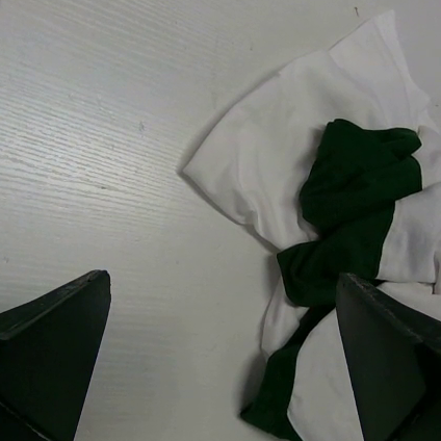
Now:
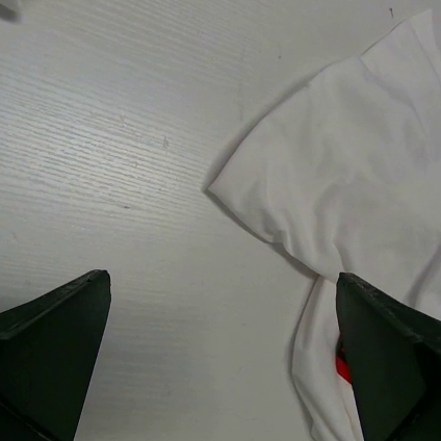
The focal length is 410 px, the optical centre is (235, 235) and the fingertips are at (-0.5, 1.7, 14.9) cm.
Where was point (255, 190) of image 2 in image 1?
[227, 173]
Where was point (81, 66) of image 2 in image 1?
[59, 50]
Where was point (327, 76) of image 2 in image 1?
[296, 67]
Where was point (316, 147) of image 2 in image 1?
[286, 133]
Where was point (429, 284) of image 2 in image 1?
[396, 267]
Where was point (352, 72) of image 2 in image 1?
[320, 65]
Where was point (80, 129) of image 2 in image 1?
[58, 111]
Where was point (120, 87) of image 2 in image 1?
[97, 72]
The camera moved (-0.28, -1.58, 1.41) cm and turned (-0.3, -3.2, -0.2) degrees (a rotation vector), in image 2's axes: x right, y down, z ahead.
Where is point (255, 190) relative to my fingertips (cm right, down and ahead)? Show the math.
Match in image 1: (227, 173)
Lens distortion: small
Without the rotation = (227, 173) rotated by (0.3, 3.2, 0.2) degrees = (250, 171)
Parallax in y = 171 - 190 = -19 px
Pixels from centre = 171 - 235 = -64 px
Depth = (focal length * move down - pixels from centre * move ahead) / parallax = (410 * (-1.58) - (-64) * 1.41) / (-19) = (-647.8 - (-90.24)) / (-19) = -557.56 / (-19) = 29.3 cm
Right of the camera = (x - centre x) * depth / focal length = (255 - 235) * 29.3 / 410 = 1.4 cm
Down from the camera = (y - centre y) * depth / focal length = (190 - 235) * 29.3 / 410 = -3.2 cm
From the fingertips = (right, down, depth) - fingertips = (1.4, -3.2, 29.3) - (-0.5, 1.7, 14.9) = (1.9, -4.9, 14.4) cm
Would the fingertips close on that exact spot? no
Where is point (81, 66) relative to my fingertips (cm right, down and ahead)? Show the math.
Match in image 1: (59, 50)
Lens distortion: small
Without the rotation = (59, 50) rotated by (0.3, 3.2, 0.2) degrees = (86, 51)
Parallax in y = 51 - 66 = -15 px
Pixels from centre = 51 - 235 = -184 px
Depth = (focal length * move down - pixels from centre * move ahead) / parallax = (410 * (-1.58) - (-184) * 1.41) / (-15) = (-647.8 - (-259.44)) / (-15) = -388.36 / (-15) = 25.9 cm
Right of the camera ~ -9.8 cm
Down from the camera ~ -10.9 cm
From the fingertips = (right, down, depth) - fingertips = (-9.8, -10.9, 25.9) - (-0.5, 1.7, 14.9) = (-9.3, -12.6, 11.0) cm
Would the fingertips close on that exact spot? no
